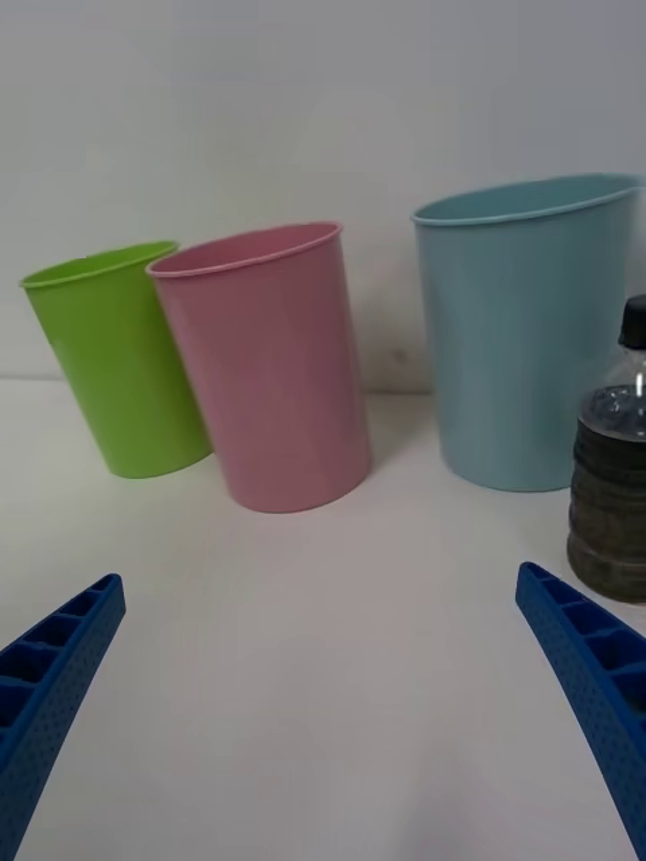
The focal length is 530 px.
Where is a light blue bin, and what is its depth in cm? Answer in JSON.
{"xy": [517, 310], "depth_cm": 36.6}
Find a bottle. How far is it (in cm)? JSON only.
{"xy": [606, 542], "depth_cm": 31.3}
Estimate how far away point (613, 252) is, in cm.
35.4
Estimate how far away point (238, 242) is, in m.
0.497
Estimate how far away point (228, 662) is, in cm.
34.2
